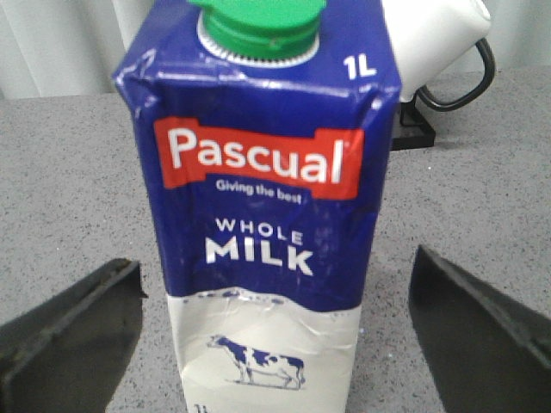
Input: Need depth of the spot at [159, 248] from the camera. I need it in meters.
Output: Roughly 0.135 meters.
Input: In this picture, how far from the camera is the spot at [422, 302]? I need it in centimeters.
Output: Looks like 10.1 centimeters.
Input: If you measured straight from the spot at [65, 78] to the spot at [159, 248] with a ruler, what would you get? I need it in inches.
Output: About 18.6 inches, straight-line.
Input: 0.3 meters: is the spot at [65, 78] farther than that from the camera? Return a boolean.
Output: True
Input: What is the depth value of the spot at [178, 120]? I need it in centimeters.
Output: I'd estimate 10.7 centimeters.
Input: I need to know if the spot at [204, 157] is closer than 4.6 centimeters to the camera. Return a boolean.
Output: False
